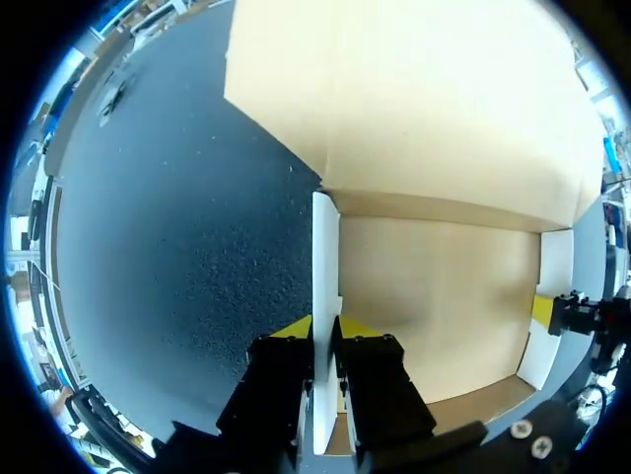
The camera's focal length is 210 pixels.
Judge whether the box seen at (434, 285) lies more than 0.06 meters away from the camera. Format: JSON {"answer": true}
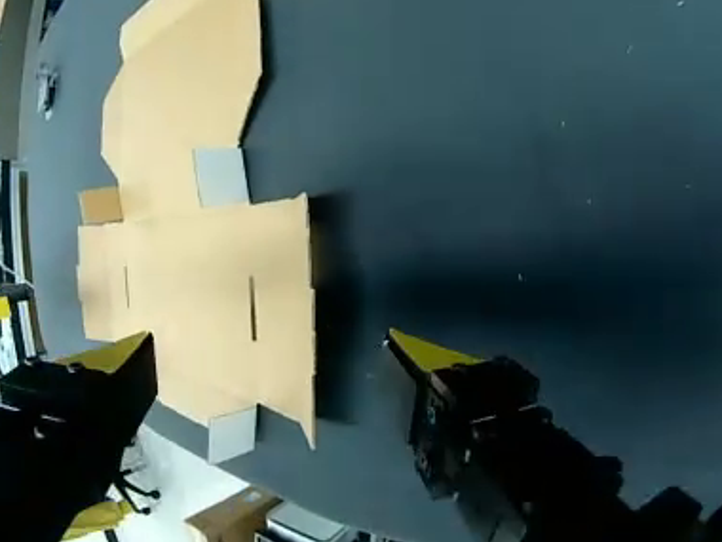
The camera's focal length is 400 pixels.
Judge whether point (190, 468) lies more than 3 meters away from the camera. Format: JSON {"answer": false}
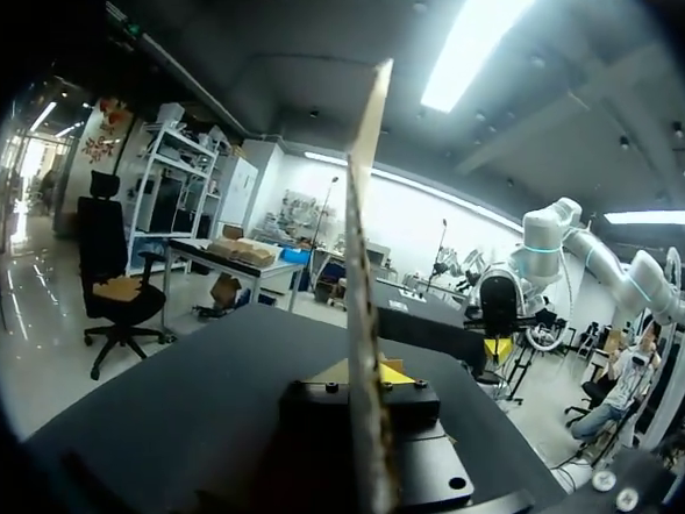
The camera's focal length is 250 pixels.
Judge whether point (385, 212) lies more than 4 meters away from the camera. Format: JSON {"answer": true}
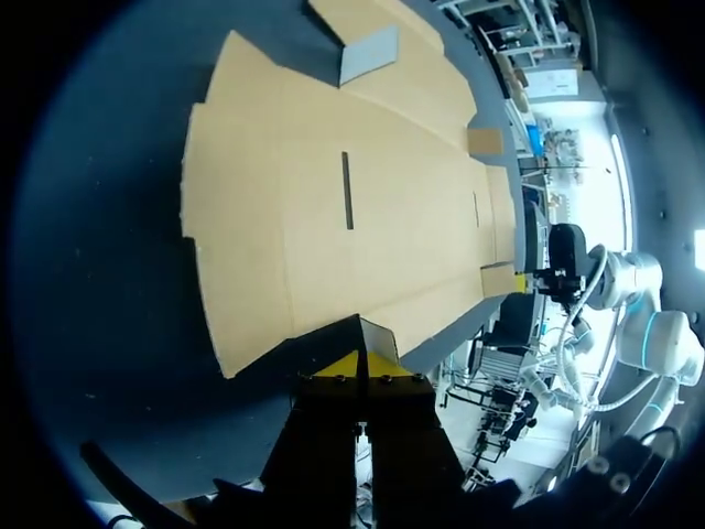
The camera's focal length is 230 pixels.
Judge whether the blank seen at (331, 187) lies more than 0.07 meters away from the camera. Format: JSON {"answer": true}
